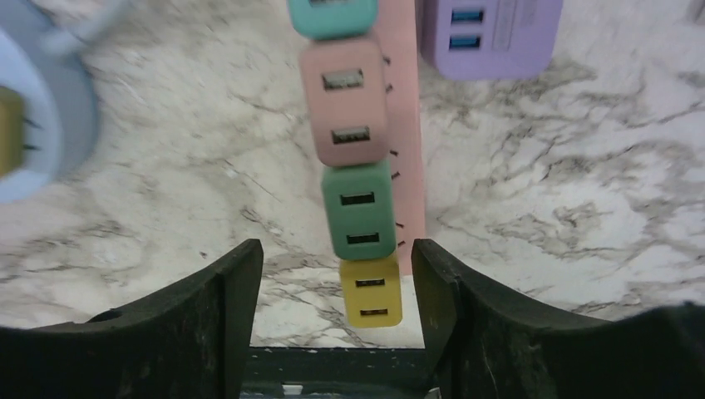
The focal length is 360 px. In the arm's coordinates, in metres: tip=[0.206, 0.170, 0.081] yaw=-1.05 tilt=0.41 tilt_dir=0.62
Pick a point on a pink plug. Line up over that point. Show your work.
Pink plug: pixel (342, 103)
Where the gripper would land: (338, 246)
Gap right in the picture ≈ 0.003 m
Gap up in the picture ≈ 0.060 m
Picture right, in the arm's axes = (cos(yaw), sin(yaw)) = (cos(-1.05), sin(-1.05)) = (0.498, -0.867)
Picture up, in the arm's axes = (-sin(yaw), cos(yaw)) = (0.867, 0.498)
Move = gap right × picture right + gap up × picture up = 0.003 × (0.498, -0.867) + 0.060 × (0.867, 0.498) = (0.054, 0.027) m
New position = tip + move = (0.206, 0.170) + (0.054, 0.027) = (0.260, 0.197) m
Length of the move = √(0.054² + 0.027²) = 0.060 m
Lined up already (within 0.02 m)? 0.060 ≥ 0.02, so no
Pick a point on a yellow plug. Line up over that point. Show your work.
Yellow plug: pixel (371, 293)
Where the gripper would land: (338, 246)
Gap right in the picture ≈ 0.014 m
Gap up in the picture ≈ -0.022 m
Picture right, in the arm's axes = (cos(yaw), sin(yaw)) = (cos(-1.05), sin(-1.05)) = (0.498, -0.867)
Picture up, in the arm's axes = (-sin(yaw), cos(yaw)) = (0.867, 0.498)
Move = gap right × picture right + gap up × picture up = 0.014 × (0.498, -0.867) + (-0.022) × (0.867, 0.498) = (-0.012, -0.023) m
New position = tip + move = (0.206, 0.170) + (-0.012, -0.023) = (0.194, 0.147) m
Length of the move = √((-0.012)² + (-0.023)²) = 0.026 m
Lined up already (within 0.02 m)? 0.026 ≥ 0.02, so no
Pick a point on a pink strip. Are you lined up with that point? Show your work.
Pink strip: pixel (407, 125)
Where the gripper would land: (338, 246)
Gap right in the picture ≈ 0.029 m
Gap up in the picture ≈ 0.041 m
Picture right, in the arm's axes = (cos(yaw), sin(yaw)) = (cos(-1.05), sin(-1.05)) = (0.498, -0.867)
Picture up, in the arm's axes = (-sin(yaw), cos(yaw)) = (0.867, 0.498)
Move = gap right × picture right + gap up × picture up = 0.029 × (0.498, -0.867) + 0.041 × (0.867, 0.498) = (0.050, -0.005) m
New position = tip + move = (0.206, 0.170) + (0.050, -0.005) = (0.256, 0.165) m
Length of the move = √(0.050² + (-0.005)²) = 0.050 m
Lined up (within 0.02 m)? 0.050 ≥ 0.02, so no
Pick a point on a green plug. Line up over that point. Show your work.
Green plug: pixel (359, 212)
Where the gripper would land: (338, 246)
Gap right in the picture ≈ 0.009 m
Gap up in the picture ≈ 0.019 m
Picture right, in the arm's axes = (cos(yaw), sin(yaw)) = (cos(-1.05), sin(-1.05)) = (0.498, -0.867)
Picture up, in the arm's axes = (-sin(yaw), cos(yaw)) = (0.867, 0.498)
Move = gap right × picture right + gap up × picture up = 0.009 × (0.498, -0.867) + 0.019 × (0.867, 0.498) = (0.021, 0.002) m
New position = tip + move = (0.206, 0.170) + (0.021, 0.002) = (0.227, 0.172) m
Length of the move = √(0.021² + 0.002²) = 0.021 m
Lined up already (within 0.02 m)? 0.021 ≥ 0.02, so no
